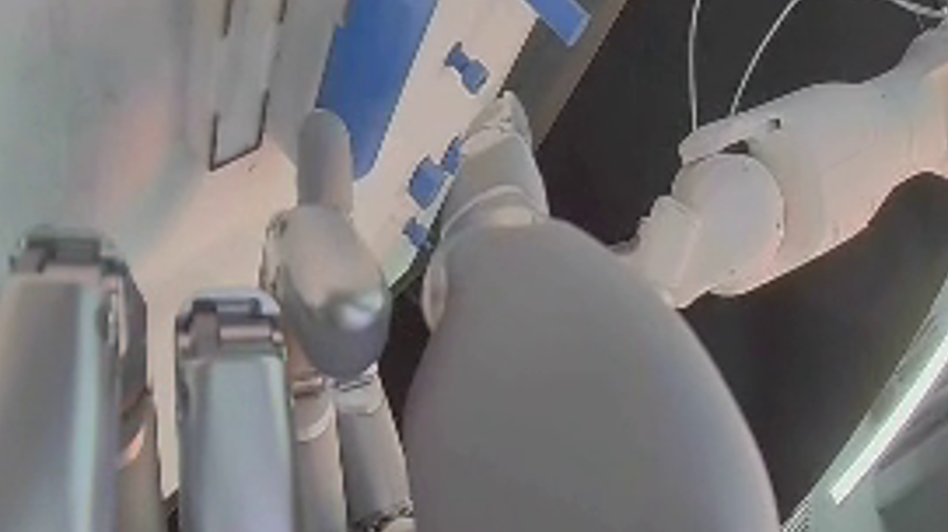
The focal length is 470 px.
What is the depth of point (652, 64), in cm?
63.5
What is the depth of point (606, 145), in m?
0.70
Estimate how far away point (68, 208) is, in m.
0.10
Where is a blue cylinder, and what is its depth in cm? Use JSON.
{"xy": [390, 5], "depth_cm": 12.1}
